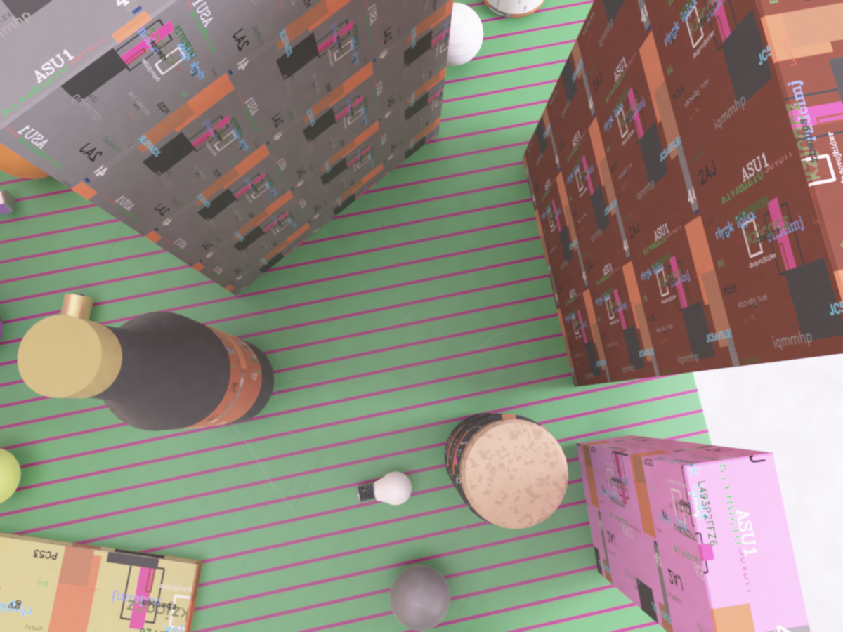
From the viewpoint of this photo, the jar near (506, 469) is 0.34 m away.
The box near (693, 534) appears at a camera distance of 0.28 m.
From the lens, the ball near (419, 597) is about 0.41 m away.
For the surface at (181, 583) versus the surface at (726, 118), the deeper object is the surface at (181, 583).
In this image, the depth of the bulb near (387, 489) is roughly 0.43 m.
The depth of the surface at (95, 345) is 0.23 m.
